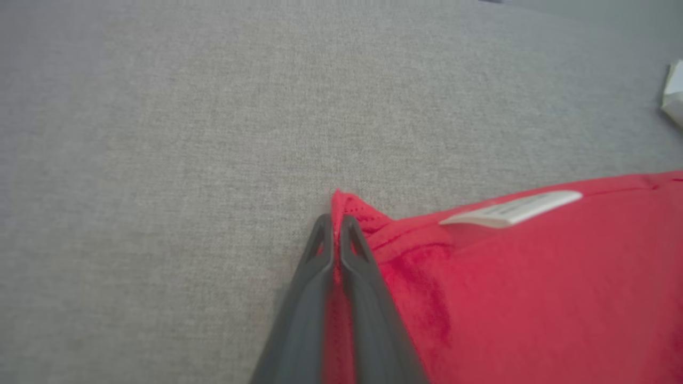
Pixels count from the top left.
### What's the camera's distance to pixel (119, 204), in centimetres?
10.0 cm

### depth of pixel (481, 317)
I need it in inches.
3.4 in

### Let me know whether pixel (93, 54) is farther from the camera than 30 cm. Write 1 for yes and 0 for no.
0

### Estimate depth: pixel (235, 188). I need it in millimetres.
107 mm

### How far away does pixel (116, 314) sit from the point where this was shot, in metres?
0.084 m

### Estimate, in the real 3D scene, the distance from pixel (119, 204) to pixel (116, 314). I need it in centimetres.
4.0 cm

